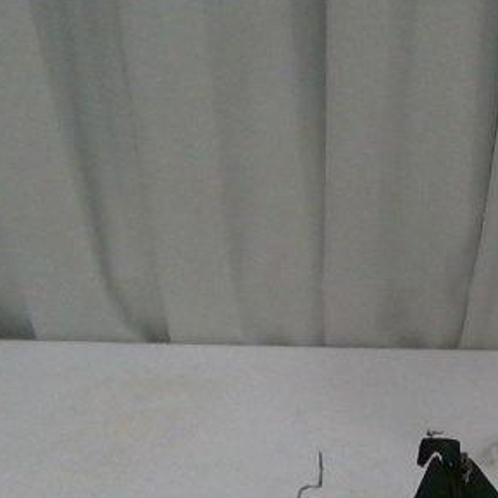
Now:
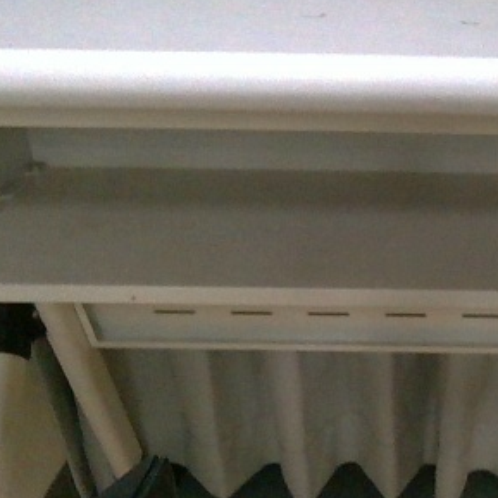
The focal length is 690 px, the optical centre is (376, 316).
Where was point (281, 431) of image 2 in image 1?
hidden
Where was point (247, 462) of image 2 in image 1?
hidden
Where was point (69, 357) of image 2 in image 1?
hidden
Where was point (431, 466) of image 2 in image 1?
hidden
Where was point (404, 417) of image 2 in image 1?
hidden
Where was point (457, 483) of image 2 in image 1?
out of view
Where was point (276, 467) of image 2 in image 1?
hidden
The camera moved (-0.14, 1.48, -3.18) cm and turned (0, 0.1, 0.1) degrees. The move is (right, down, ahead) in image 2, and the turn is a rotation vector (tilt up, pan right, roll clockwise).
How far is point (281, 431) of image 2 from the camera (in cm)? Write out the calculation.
Match in image 1: hidden, so can't triangulate
Depth ≈ 91.0 cm
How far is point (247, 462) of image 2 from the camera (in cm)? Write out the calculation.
Match in image 1: hidden, so can't triangulate
Depth ≈ 97.2 cm
